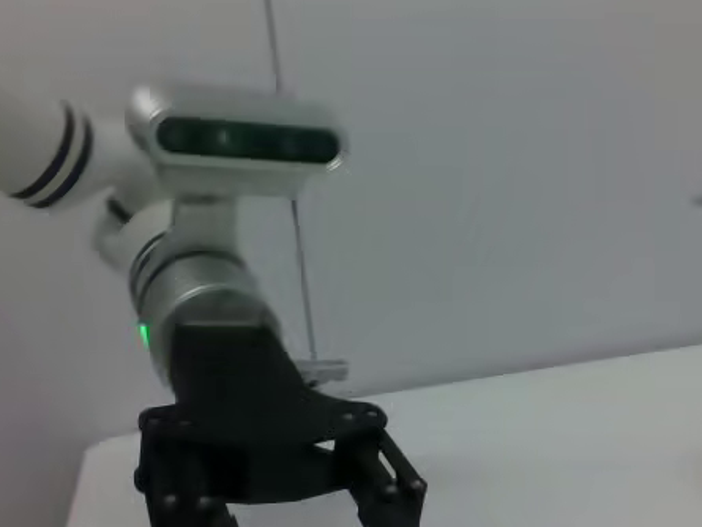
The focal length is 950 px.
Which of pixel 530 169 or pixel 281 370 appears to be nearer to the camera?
pixel 281 370

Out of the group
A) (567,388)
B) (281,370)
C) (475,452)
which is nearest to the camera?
(281,370)

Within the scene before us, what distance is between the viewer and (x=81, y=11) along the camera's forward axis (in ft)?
2.507

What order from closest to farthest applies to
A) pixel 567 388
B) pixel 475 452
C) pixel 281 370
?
pixel 281 370 → pixel 475 452 → pixel 567 388

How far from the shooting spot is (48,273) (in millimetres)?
791

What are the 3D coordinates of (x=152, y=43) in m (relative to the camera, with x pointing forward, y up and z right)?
(0.788, 0.180, -0.162)

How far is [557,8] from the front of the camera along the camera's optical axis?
82.4cm

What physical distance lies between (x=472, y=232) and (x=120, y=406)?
1.129ft

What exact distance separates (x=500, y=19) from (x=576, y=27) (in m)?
0.067

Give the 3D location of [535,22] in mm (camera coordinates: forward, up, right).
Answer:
(825, 207, 158)

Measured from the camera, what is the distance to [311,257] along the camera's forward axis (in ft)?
2.752

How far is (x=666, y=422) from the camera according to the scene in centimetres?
71.3

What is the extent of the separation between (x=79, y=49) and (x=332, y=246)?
262mm

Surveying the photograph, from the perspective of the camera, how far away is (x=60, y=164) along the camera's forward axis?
45.2 cm

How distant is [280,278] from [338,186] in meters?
0.095

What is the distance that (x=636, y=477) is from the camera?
624 mm

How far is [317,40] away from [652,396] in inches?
15.87

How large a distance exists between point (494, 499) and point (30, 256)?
424 mm

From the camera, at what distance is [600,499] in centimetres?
59.6

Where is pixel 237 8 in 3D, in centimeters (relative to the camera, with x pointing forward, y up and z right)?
(79.7, 21.1, -9.4)

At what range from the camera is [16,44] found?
758 mm

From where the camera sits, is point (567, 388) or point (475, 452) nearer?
point (475, 452)
